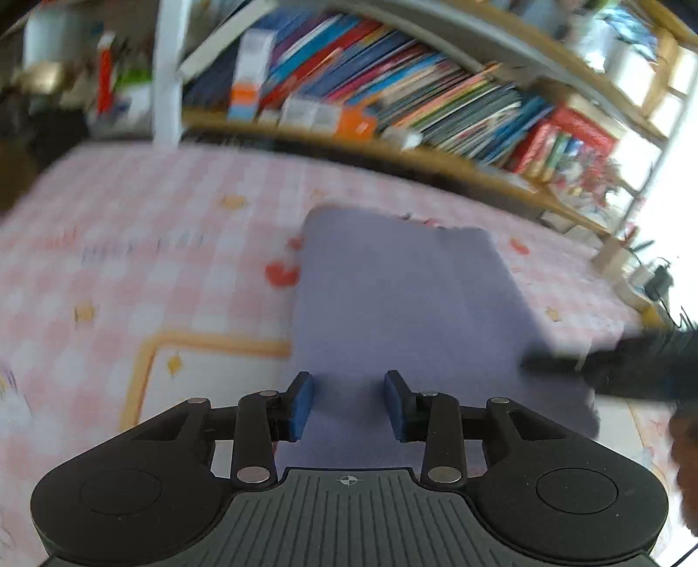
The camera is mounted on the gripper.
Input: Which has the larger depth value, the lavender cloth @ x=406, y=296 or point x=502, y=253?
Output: Point x=502, y=253, it's more distant.
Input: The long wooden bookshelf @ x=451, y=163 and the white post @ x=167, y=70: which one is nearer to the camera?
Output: The closer one is the white post.
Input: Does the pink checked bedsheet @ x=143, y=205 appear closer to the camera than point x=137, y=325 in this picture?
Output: No.
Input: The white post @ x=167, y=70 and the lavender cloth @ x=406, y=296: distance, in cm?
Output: Around 46.3 cm, point to point.
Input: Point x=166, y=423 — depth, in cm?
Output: The depth is 7.6 cm.
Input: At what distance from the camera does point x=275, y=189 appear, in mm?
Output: It's roughly 378 mm from the lens.
